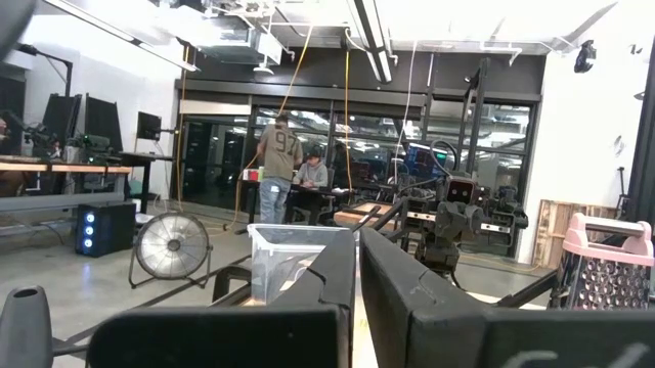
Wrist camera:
Now find how far the point at (593, 168) is from the point at (308, 67). (Unit: feet) Return JSON. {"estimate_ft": 13.2}
Of the point at (503, 123) and the point at (207, 267), which sits deeper in the scene? Return JSON. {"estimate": "point at (503, 123)"}
Depth reading at the point at (437, 76), in feet? Return JSON. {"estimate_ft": 15.6}
What distance separates the point at (593, 168) from the camera, in feet? Return JSON. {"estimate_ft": 13.1}
